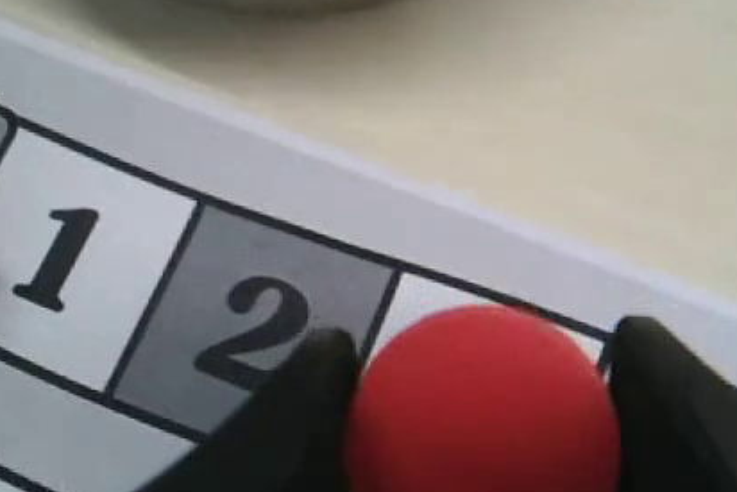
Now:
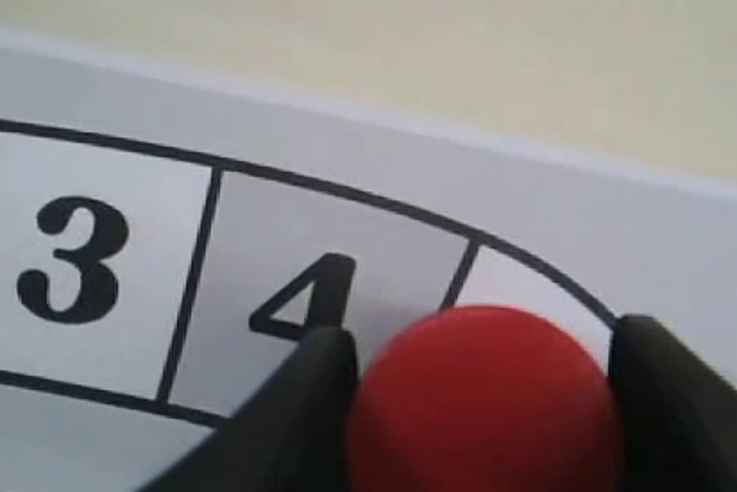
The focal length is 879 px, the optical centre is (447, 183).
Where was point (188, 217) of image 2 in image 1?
hidden
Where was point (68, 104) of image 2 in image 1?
[471, 259]
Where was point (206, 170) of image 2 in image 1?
[592, 343]
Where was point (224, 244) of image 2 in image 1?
hidden
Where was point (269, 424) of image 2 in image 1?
on the gripper
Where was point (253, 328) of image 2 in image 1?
out of view
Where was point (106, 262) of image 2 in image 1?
hidden
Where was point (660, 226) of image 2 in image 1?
out of view
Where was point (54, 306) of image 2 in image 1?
hidden
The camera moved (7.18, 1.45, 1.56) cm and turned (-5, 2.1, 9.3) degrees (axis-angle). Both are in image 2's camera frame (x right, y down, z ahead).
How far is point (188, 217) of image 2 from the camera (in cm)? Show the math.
Same point in image 1: hidden, so can't triangulate
Estimated depth ≈ 16.5 cm
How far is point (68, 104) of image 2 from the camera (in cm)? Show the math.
Same point in image 1: (471, 259)
Lens distortion: small
Without the rotation = (471, 259) rotated by (5, -2.1, -9.3) degrees = (445, 180)
Disparity in x = 445 - 68 = 377 px
Pixels from centre = 445 - 447 = -2 px
Depth = (focal length * move right - pixels from centre * move ahead) / disparity = (879 * 7.18 - (-2) * 1.56) / 377 = (6311.22 - (-3.12)) / 377 = 6314.34 / 377 = 16.7 cm
